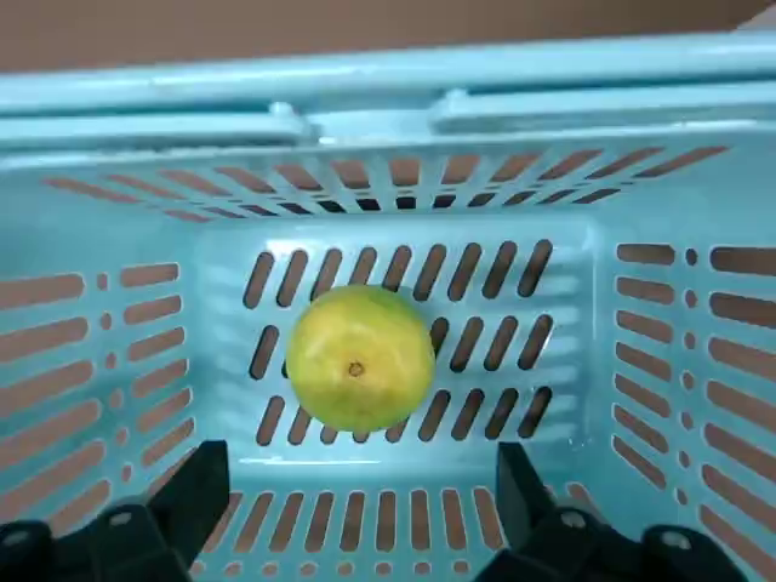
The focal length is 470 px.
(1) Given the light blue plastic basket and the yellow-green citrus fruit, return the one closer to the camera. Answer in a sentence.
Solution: The yellow-green citrus fruit is in front.
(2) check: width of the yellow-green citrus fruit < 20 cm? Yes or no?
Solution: yes
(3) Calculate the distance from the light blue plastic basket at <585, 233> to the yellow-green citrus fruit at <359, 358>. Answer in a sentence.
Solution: It's about 16.1 cm.
